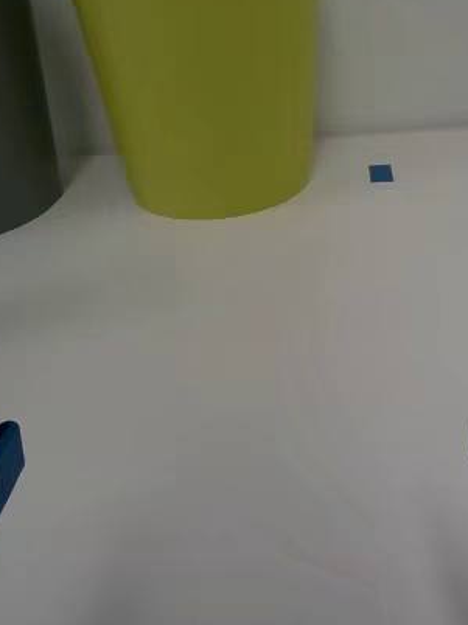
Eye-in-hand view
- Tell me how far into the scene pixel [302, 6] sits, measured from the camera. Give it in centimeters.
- Depth: 40.8 cm.
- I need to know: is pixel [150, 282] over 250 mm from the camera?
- yes
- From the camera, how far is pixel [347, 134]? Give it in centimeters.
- The depth is 60.3 cm.
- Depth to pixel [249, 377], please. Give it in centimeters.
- Looks like 31.6 cm.
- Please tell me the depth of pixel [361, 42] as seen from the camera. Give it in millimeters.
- That's 547 mm.
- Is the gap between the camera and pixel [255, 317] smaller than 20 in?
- yes
